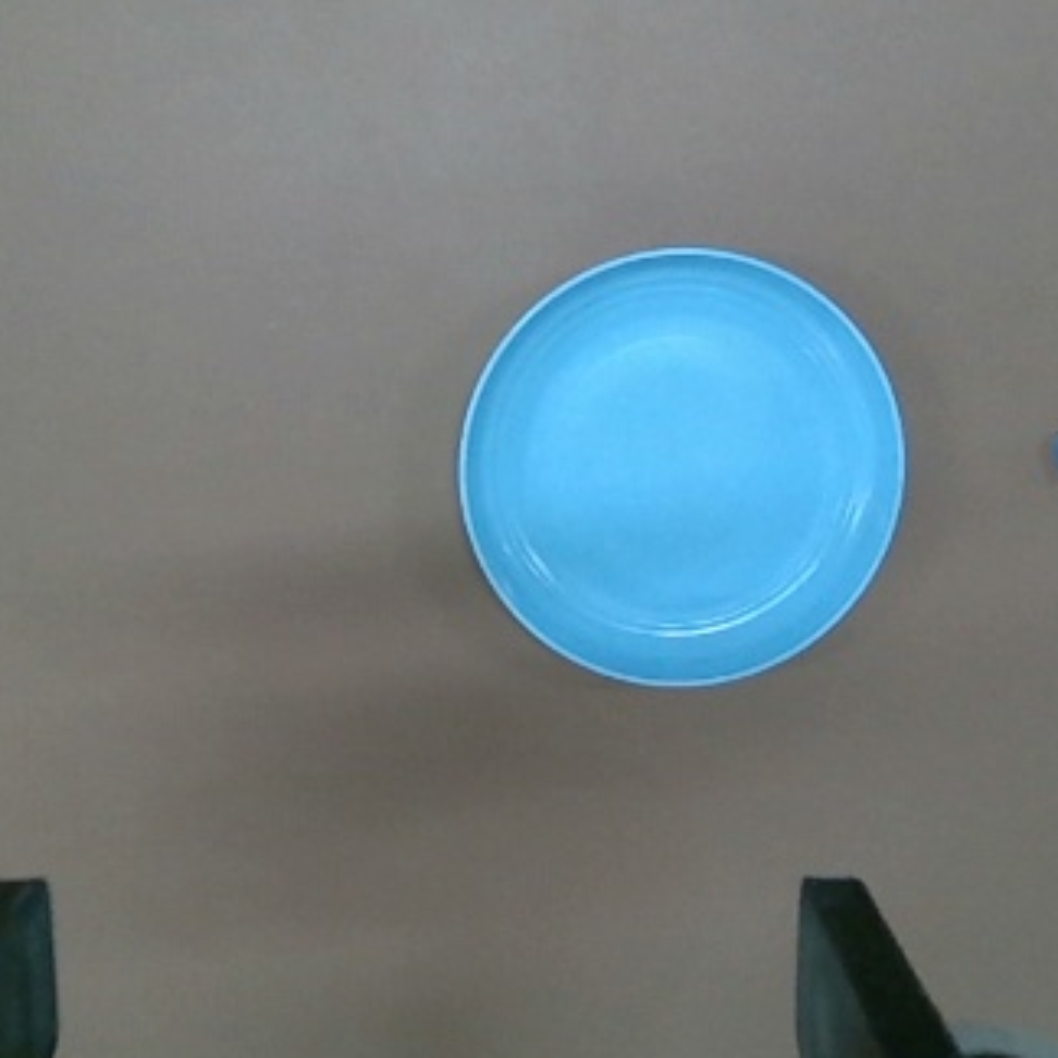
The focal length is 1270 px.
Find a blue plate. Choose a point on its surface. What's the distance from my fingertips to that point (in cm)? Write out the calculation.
Where the fingertips would meet: at (430, 907), depth: about 16.4 cm
Blue plate: at (684, 439), depth: about 57.7 cm
Ahead = object depth - fingertip depth = 57.7 - 16.4 = 41.3 cm
Right of the fingertips: about 9.0 cm
Down from the fingertips: about -5.8 cm
Total distance = sqrt(ahead^2 + right^2 + down^2) = sqrt(41.3^2 + 9.0^2 + (-5.8)^2) = 42.7 cm
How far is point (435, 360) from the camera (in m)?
0.58
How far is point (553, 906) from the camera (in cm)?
61.3
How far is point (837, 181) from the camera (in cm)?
56.7
